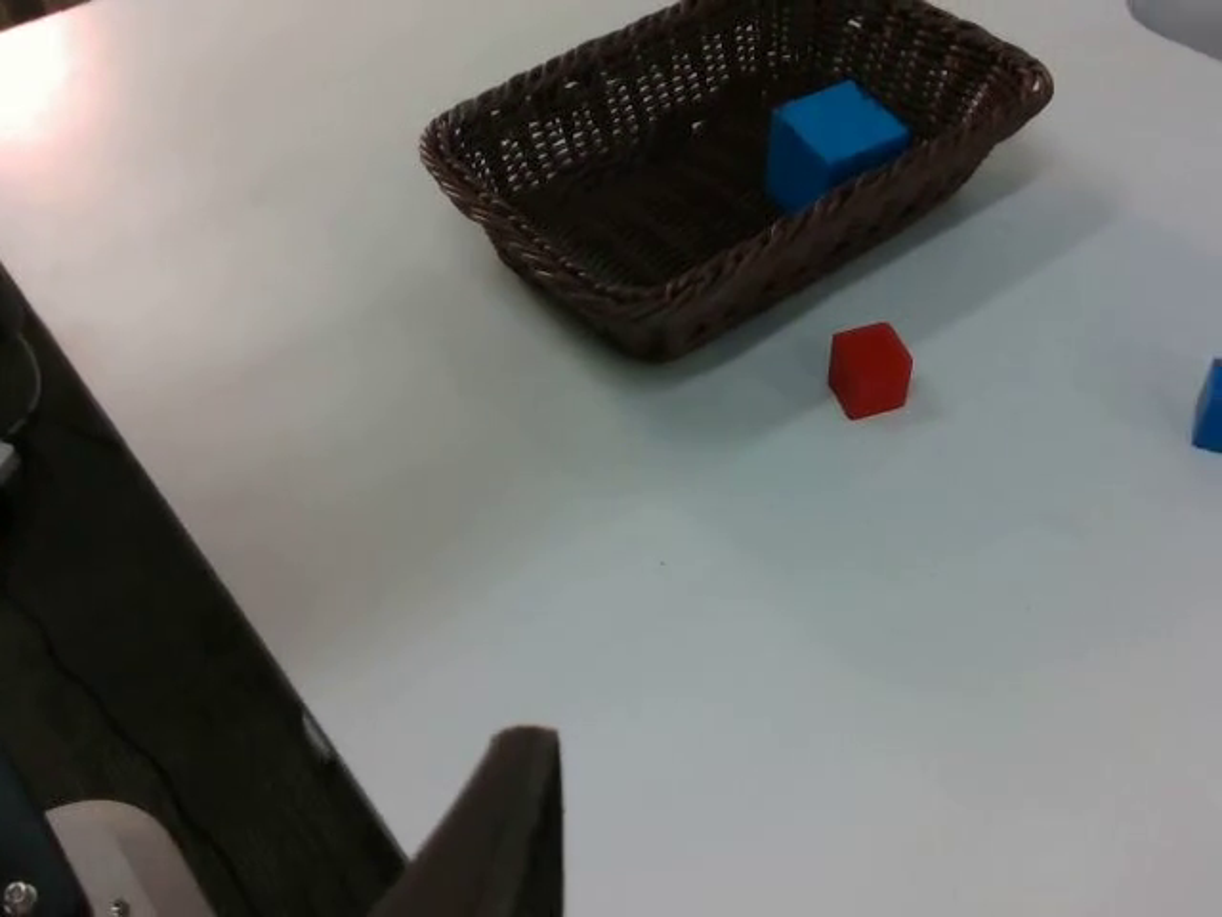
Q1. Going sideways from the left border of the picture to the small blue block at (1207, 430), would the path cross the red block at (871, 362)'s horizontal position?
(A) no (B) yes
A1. B

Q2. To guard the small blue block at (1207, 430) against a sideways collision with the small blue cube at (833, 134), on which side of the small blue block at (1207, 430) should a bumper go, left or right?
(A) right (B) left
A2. B

